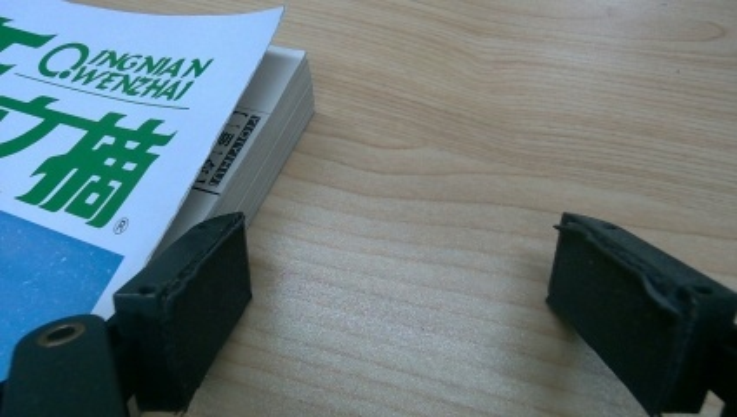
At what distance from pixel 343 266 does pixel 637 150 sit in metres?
0.104

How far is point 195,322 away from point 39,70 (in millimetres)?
105

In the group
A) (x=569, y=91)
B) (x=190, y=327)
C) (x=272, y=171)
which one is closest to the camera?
(x=190, y=327)

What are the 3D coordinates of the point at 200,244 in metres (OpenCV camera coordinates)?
(-0.031, 0.007, 0.071)

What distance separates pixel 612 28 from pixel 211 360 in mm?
184

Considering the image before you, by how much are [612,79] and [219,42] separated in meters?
0.136

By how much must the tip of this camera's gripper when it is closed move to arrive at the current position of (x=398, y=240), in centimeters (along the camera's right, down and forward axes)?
(0.0, 0.1, -0.3)

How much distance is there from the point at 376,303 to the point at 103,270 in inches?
2.43

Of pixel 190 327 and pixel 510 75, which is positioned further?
pixel 510 75

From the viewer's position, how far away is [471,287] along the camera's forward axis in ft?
0.336

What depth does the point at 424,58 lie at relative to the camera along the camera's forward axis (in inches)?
5.69

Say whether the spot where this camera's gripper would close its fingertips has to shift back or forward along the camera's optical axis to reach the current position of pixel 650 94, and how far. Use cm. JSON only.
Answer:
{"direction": "forward", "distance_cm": 2.3}

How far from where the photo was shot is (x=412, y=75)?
0.140m

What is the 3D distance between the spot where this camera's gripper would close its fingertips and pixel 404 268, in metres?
0.011

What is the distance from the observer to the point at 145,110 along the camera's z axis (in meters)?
0.088

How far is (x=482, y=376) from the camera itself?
9.2 cm

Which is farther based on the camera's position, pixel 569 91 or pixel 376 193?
pixel 569 91

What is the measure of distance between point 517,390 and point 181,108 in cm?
10.3

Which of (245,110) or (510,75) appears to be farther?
(510,75)

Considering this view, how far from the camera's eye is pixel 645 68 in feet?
0.465

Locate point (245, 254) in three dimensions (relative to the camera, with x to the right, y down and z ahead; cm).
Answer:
(-2.7, 1.0, 8.4)

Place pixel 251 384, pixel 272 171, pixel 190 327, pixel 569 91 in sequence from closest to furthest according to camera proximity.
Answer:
1. pixel 190 327
2. pixel 251 384
3. pixel 272 171
4. pixel 569 91

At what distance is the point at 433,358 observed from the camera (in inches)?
3.69

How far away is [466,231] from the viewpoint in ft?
0.361

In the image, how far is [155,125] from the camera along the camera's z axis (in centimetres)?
8.5

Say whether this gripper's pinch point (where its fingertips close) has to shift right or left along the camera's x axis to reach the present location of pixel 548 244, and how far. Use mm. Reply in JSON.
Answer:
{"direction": "right", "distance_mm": 43}

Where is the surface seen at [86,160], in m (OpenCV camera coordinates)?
(-0.064, -0.011, 0.086)
